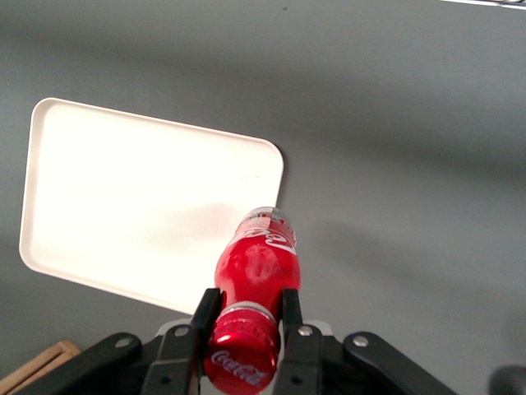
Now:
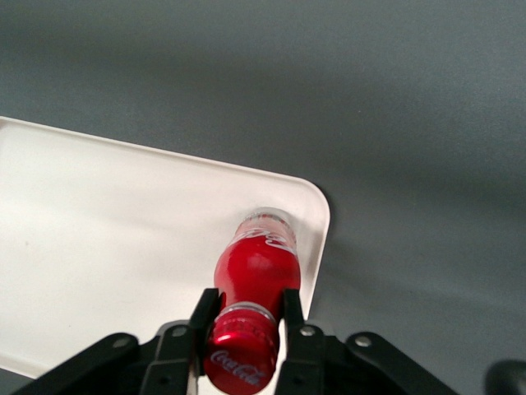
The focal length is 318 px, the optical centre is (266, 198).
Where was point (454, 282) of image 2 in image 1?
[368, 209]
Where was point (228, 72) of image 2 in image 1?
[214, 65]
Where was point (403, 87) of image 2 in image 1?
[334, 76]
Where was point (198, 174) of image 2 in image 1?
[194, 138]
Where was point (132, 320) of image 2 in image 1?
[150, 242]
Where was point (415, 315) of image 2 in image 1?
[342, 232]
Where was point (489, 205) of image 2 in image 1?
[391, 156]
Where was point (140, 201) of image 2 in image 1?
[153, 157]
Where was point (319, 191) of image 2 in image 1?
[277, 148]
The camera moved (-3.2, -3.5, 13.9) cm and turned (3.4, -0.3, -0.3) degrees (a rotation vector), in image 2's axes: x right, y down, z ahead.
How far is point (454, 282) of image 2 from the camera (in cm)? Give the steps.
Same point in image 1: (368, 209)
Lens distortion: small
With the camera's turn undone = (368, 209) rotated by (-3.4, 0.3, 0.3) degrees = (370, 229)
Parallax in x = 370 − 454 = -84 px
Pixels from centre = 370 − 266 = 104 px
Depth = (focal length × move right − pixels from centre × move ahead) / parallax = (318 × (-3.2) − 104 × 13.9) / (-84) = (-1017.6 − 1445.6) / (-84) = -2463.2 / (-84) = 29.3 cm
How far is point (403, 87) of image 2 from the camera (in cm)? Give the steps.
Same point in image 1: (334, 76)
Lens distortion: small
With the camera's turn undone = (334, 76) rotated by (-3.4, 0.3, 0.3) degrees = (335, 97)
Parallax in x = 335 − 403 = -68 px
Pixels from centre = 335 − 266 = 69 px
Depth = (focal length × move right − pixels from centre × move ahead) / parallax = (318 × (-3.2) − 69 × 13.9) / (-68) = (-1017.6 − 959.1) / (-68) = -1976.7 / (-68) = 29.1 cm
